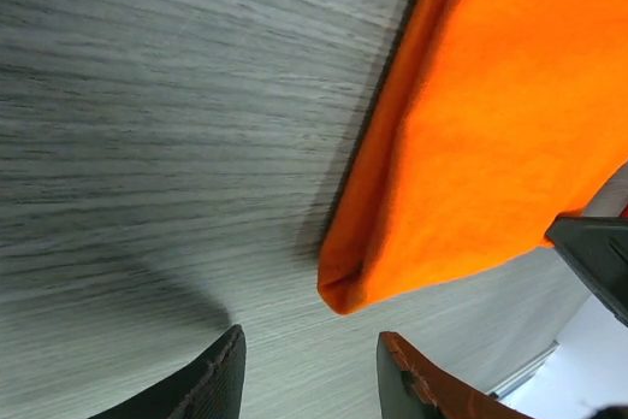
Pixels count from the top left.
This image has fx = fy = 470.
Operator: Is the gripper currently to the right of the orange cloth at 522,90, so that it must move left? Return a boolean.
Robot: false
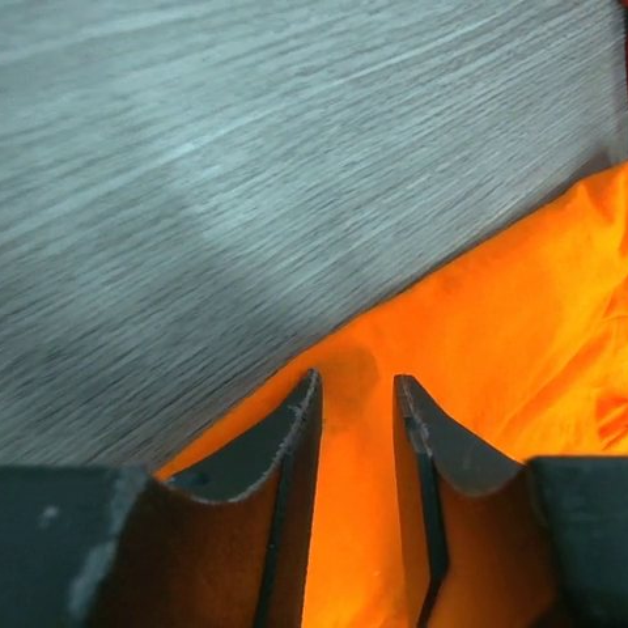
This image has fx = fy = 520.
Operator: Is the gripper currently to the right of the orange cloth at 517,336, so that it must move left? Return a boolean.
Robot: false
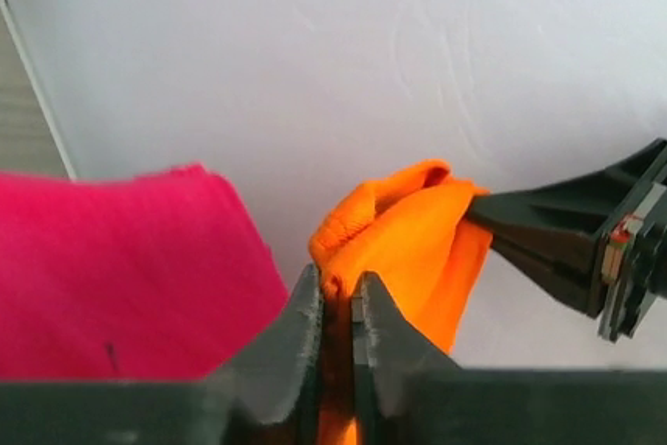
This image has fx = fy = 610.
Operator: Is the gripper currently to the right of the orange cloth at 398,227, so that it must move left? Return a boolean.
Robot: false
